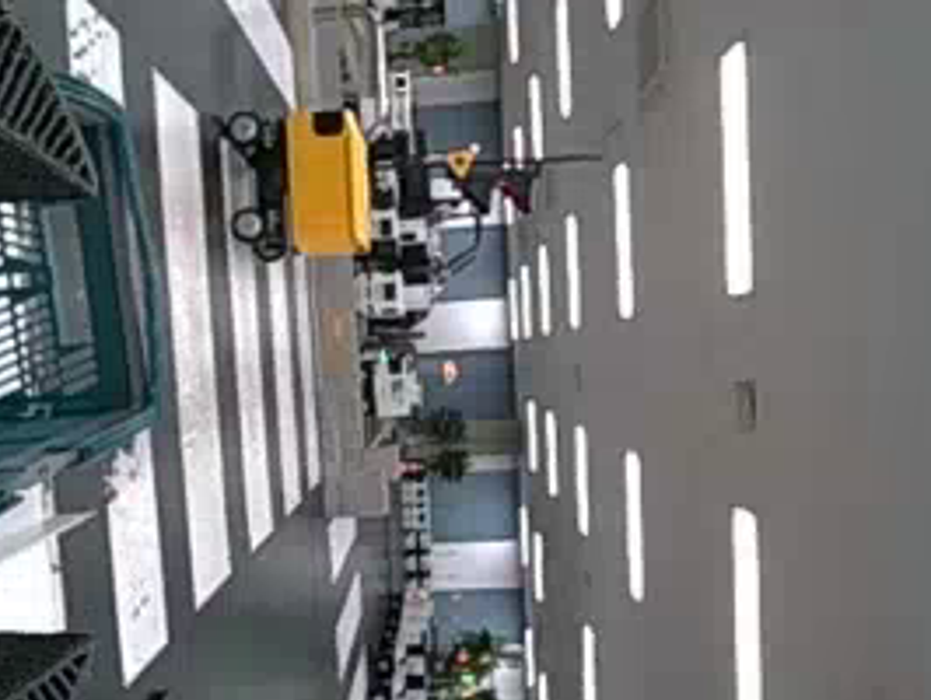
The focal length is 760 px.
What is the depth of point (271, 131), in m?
4.109
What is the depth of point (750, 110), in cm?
375.8
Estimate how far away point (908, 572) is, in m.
2.659
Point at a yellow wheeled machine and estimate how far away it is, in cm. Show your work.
Position in the image: (302, 148)
Endpoints: (292, 112), (303, 252)
Size in the image = √((303 − 292)² + (252 − 112)²) = 140 px
Actual size ≈ 73.9 cm
Depth = focal length × actual size / size in the image = 760 × 73.9 / 140 = 401.2 cm
